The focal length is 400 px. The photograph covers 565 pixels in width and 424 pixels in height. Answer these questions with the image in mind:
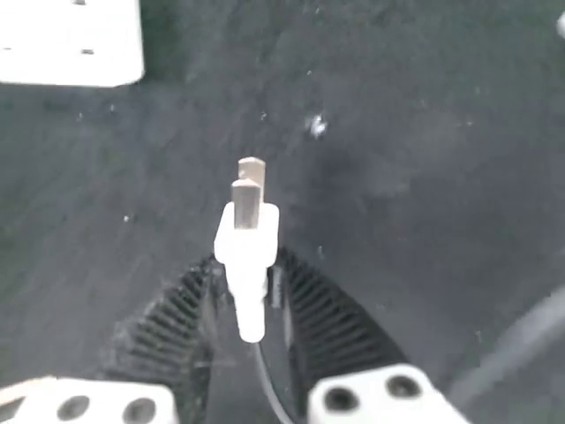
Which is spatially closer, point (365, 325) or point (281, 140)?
point (365, 325)

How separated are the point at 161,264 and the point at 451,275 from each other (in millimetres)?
116

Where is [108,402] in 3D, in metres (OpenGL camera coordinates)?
(-0.030, -0.035, -0.071)

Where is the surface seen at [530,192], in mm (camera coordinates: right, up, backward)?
(94, 5, -150)

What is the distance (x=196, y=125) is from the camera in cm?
13.7

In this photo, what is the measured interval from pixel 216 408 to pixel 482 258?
13.4 cm

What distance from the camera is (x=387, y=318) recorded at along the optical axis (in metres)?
0.171

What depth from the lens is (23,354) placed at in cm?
17.3

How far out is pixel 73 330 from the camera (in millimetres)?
169

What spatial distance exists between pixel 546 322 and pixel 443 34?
0.132m

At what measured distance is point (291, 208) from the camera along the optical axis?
0.150 meters

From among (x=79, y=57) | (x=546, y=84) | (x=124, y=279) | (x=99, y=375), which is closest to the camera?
(x=99, y=375)

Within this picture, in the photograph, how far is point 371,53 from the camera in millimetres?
130

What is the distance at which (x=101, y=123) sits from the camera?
0.448ft

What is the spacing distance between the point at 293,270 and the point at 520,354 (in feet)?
0.431

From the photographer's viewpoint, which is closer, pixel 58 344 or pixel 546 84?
pixel 546 84

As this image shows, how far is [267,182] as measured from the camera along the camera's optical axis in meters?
0.146

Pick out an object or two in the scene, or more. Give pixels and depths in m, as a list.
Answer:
- white socket block (71, 43): 0.109 m
- white two-prong plug (249, 225): 0.114 m
